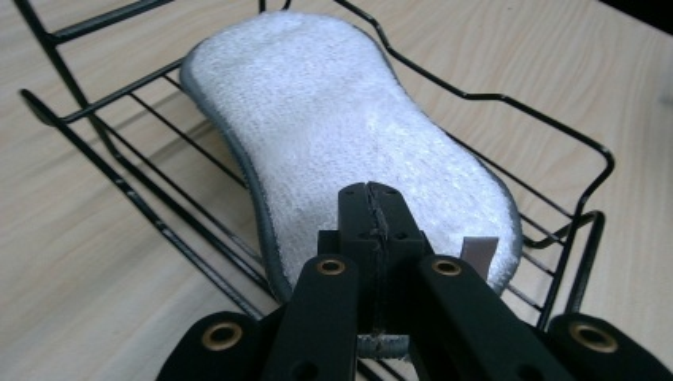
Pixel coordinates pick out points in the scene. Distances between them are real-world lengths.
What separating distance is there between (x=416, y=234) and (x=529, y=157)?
0.590 feet

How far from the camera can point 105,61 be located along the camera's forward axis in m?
0.21

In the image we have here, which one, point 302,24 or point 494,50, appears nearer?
point 302,24

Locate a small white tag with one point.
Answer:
[478, 253]

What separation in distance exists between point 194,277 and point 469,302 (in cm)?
12.2

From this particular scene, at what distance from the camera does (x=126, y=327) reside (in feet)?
0.44

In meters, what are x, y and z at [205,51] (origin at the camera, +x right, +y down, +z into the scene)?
(-0.061, -0.065, 0.159)

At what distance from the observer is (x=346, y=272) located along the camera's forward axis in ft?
0.23

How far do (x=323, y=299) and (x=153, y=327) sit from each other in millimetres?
106

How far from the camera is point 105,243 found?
149mm

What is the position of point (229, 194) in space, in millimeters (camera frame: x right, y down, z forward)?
(-53, 2, 172)

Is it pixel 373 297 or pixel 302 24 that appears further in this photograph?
pixel 302 24

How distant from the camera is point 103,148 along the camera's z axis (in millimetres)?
175

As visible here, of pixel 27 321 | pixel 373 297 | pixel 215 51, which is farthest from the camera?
pixel 215 51

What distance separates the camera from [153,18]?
235mm

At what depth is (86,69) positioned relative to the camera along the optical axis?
20.1cm

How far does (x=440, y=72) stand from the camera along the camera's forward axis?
0.26 meters

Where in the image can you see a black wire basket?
(478,96)

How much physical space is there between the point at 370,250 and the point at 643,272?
197 millimetres
